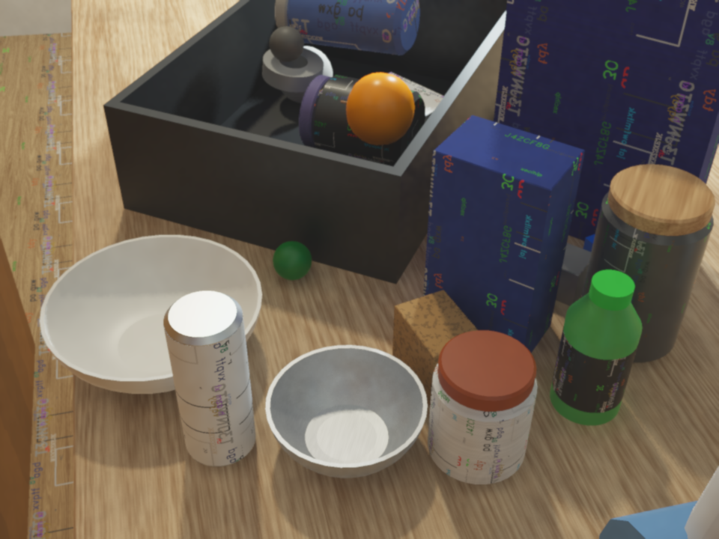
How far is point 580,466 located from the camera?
665mm

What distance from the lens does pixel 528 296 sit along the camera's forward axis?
692 millimetres

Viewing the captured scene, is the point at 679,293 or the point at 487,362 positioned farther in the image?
the point at 679,293

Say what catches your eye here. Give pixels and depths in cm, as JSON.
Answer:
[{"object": "can", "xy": [211, 376], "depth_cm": 59.8}, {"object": "jar", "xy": [654, 246], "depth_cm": 66.3}]

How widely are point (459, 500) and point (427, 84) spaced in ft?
2.02

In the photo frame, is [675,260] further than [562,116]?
No

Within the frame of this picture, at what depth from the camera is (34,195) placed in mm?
2427

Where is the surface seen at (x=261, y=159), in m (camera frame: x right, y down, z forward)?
(-0.088, -0.098, 0.799)

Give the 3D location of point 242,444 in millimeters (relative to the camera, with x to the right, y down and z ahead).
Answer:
(-86, 129, 655)

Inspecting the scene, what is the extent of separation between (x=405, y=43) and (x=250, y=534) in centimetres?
56.4

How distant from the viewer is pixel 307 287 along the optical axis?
821 mm

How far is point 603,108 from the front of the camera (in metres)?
0.79

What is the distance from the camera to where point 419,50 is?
111.3 cm

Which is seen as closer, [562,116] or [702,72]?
[702,72]

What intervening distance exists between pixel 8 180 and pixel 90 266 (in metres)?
1.88

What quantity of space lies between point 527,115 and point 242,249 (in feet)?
0.98

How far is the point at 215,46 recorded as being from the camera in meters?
0.98

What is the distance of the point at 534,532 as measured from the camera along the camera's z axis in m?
0.62
